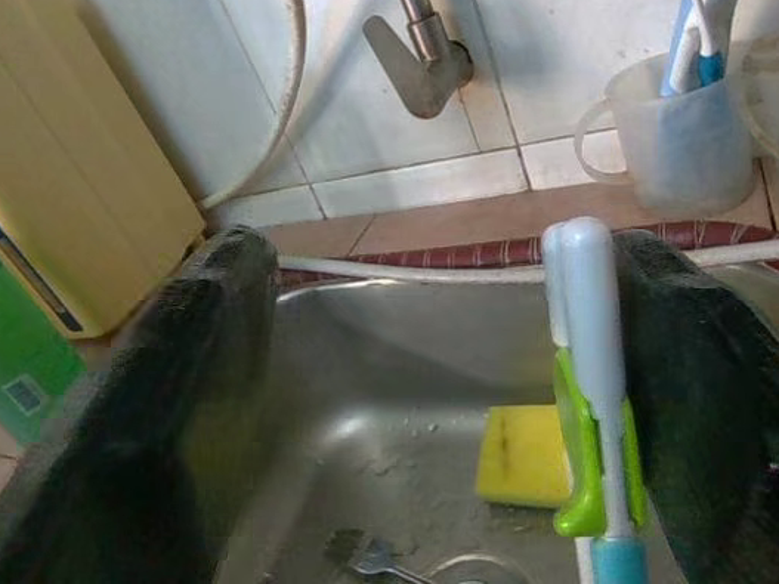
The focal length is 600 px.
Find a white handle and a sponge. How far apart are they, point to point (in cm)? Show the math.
White handle: at (612, 178), depth ≈ 40.5 cm
Sponge: at (524, 462), depth ≈ 40.5 cm
Offset in the image plane ≈ 20.2 cm
Depth offset = 40.5 - 40.5 = 0.0 cm
Straight-line distance = √(offset in the image plane² + depth offset²) = √(20.2² + 0.0²) = 20.2 cm
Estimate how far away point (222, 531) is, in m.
0.069
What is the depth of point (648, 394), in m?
0.078
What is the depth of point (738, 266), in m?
0.308
